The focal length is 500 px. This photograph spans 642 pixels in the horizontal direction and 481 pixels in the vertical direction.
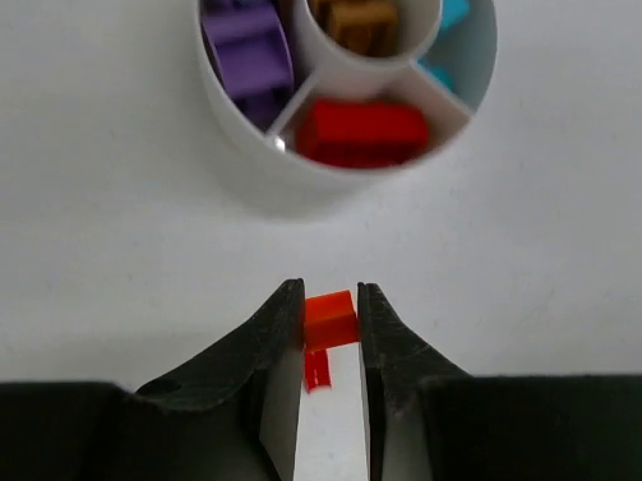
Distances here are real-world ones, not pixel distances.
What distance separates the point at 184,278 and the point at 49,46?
15.4cm

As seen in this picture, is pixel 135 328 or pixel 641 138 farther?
pixel 641 138

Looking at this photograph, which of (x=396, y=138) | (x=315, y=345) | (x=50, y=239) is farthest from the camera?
(x=50, y=239)

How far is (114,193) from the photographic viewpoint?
300 millimetres

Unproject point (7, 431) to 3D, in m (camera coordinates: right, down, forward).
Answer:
(-0.020, 0.012, 0.033)

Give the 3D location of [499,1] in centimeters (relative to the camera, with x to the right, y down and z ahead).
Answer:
(12.9, -17.3, 35.2)

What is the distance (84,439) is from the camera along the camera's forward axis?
32 mm

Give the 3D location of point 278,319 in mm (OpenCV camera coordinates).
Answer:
(-9, 17, 111)

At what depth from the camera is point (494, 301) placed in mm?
348

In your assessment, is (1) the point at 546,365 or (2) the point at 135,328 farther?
(1) the point at 546,365

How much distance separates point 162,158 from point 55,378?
140mm

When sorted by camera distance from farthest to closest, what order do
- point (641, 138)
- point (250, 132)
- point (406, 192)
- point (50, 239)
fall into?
point (641, 138) → point (406, 192) → point (50, 239) → point (250, 132)

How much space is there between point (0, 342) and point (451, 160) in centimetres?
29.7

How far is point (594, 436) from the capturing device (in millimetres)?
30

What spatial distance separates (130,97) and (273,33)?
0.405 ft

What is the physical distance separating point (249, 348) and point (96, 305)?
0.771 feet

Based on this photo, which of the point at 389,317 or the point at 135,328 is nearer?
the point at 389,317

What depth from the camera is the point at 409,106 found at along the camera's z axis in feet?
0.86

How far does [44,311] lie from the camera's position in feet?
0.96

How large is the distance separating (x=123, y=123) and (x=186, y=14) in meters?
0.08

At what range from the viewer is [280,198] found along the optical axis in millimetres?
319

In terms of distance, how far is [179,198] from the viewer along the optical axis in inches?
12.08

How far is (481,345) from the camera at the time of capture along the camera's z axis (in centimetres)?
34.6
